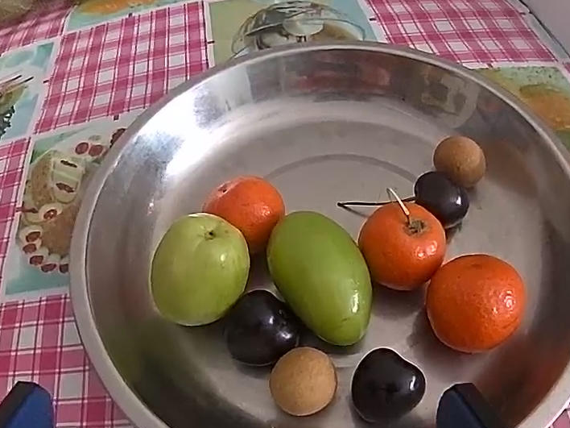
**Question:** Someone directly in front of the camera, looking back at it, wants to face the white adapter. Should they turn left or right?
**Answer:** Left

**Question:** At a constant speed, which of the white adapter or the green apple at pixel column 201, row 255 would the camera reach later if heading straight for it?
**Answer:** The white adapter

**Question:** Consider two claims. First: the green apple is farther from the lens than the white adapter. Second: the white adapter is farther from the lens than the green apple. Which one is wrong, the second claim or the first claim?
**Answer:** The first claim

**Question:** If the white adapter stays put and the green mango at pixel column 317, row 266 is nudged so they separate, which way is the green mango nudged, right or left, as the camera sees it?
**Answer:** Left

**Question:** Sorting the green mango and the white adapter by pixel row counted from the top, smallest first, which ends up first in the list: the white adapter or the green mango?
**Answer:** The white adapter

**Question:** For someone standing across from the camera and looking straight back at it, is the green mango to the left or right of the green apple?
**Answer:** Left

